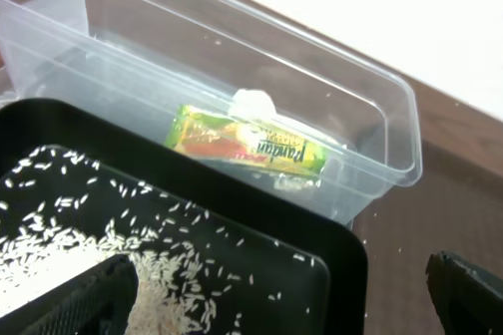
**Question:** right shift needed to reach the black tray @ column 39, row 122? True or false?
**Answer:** False.

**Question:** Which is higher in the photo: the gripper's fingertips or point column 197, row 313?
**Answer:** The gripper's fingertips.

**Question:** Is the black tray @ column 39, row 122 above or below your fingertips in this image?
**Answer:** Above.

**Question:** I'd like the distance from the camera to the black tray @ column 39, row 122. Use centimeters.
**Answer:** 23.8 cm.

